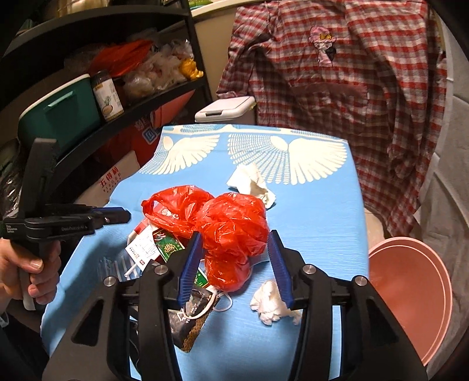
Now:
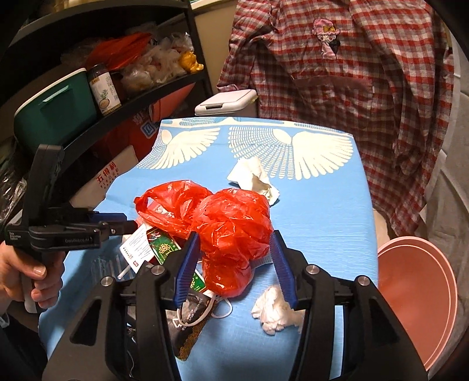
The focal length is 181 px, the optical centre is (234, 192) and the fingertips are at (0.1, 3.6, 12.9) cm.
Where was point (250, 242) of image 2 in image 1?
[248, 239]
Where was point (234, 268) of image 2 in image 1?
[234, 263]
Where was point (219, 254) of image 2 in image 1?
[220, 250]
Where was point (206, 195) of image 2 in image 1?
[208, 198]
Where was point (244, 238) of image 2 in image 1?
[243, 236]
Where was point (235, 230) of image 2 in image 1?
[235, 228]
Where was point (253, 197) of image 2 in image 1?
[250, 201]
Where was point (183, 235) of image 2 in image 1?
[187, 235]
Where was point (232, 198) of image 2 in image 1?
[232, 201]
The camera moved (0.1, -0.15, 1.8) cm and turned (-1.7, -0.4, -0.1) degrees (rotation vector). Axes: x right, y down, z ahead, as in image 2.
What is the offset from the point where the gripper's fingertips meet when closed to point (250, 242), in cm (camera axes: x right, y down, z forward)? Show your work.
Same point in image 1: (248, 239)
Lens distortion: small
Corrected for the turn = (248, 239) rotated by (1.7, 0.4, 0.1) degrees = (249, 233)
Shift in y = 233 − 242 = -9 px, too small to triangulate
Estimated depth ≈ 12.6 cm
Right of the camera = (x − centre x) × depth ÷ focal length = (250 − 234) × 12.6 ÷ 181 = 1.1 cm
Down from the camera = (y − centre y) × depth ÷ focal length = (242 − 192) × 12.6 ÷ 181 = 3.5 cm
Offset = (right, down, depth) − fingertips = (1.1, 3.5, 12.6) − (0.1, 3.6, 12.9) = (1.0, -0.1, -0.3) cm
If I closed now, would that point be between the fingertips? yes
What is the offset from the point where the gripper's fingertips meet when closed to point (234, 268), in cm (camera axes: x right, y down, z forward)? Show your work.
Same point in image 1: (234, 263)
Lens distortion: small
Corrected for the turn = (234, 263) rotated by (1.7, 0.4, 0.1) degrees = (235, 257)
Shift in y = 257 − 268 = -11 px
Pixels from centre = 257 − 192 = 65 px
Depth = (focal length × move down − pixels from centre × move ahead) ÷ shift = (181 × (-0.15) − 65 × 1.8) ÷ (-11) = (-27.15 − 117) ÷ (-11) = -144.15 ÷ (-11) = 13.1 cm
Right of the camera ≈ 0.0 cm
Down from the camera ≈ 5.8 cm
Offset = (right, down, depth) − fingertips = (0.0, 5.8, 13.1) − (0.1, 3.6, 12.9) = (-0.1, 2.2, 0.2) cm
If I closed now, would that point be between the fingertips? no
